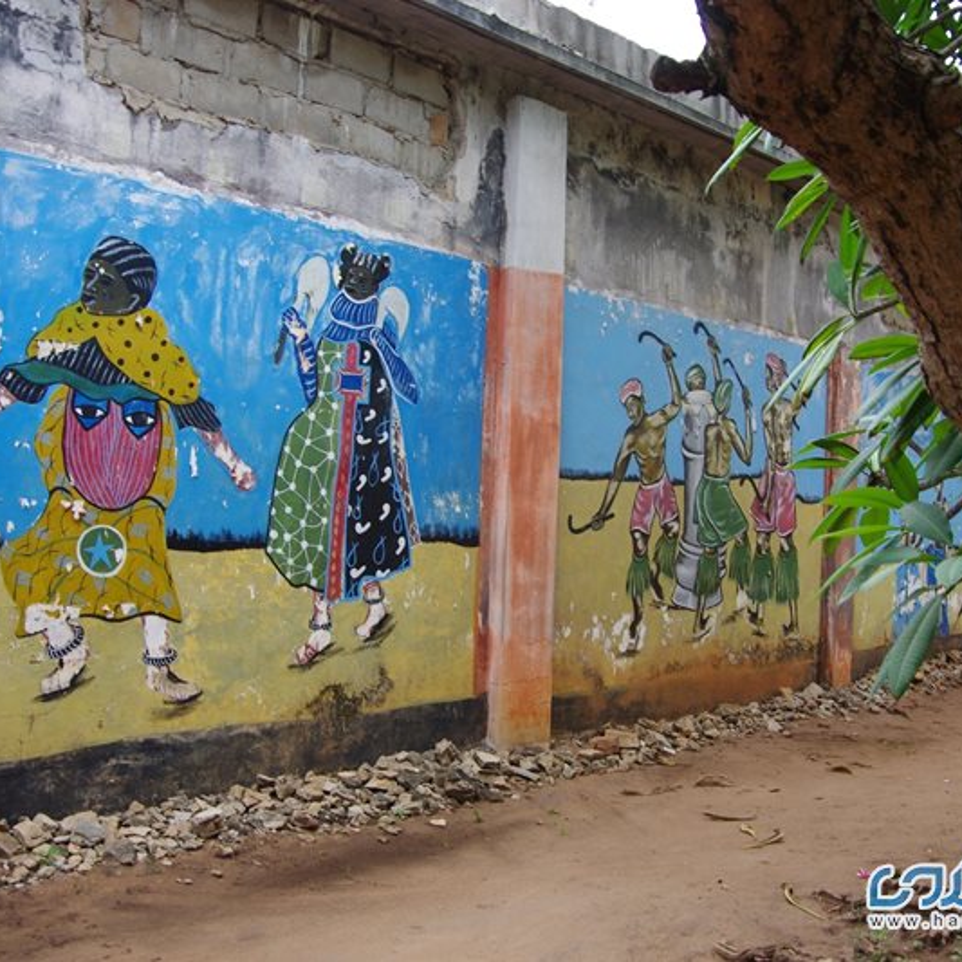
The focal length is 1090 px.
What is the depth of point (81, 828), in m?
3.82
